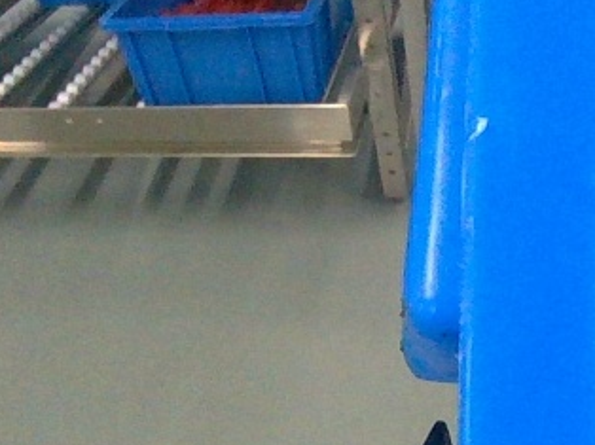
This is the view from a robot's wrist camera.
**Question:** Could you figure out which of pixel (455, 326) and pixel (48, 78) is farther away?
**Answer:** Pixel (48, 78).

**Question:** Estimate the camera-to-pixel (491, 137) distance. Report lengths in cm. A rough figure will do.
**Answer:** 7 centimeters.

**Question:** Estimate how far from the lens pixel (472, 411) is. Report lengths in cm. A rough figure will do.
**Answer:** 6 centimeters.

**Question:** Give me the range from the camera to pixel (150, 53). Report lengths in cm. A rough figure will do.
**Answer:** 128 centimeters.

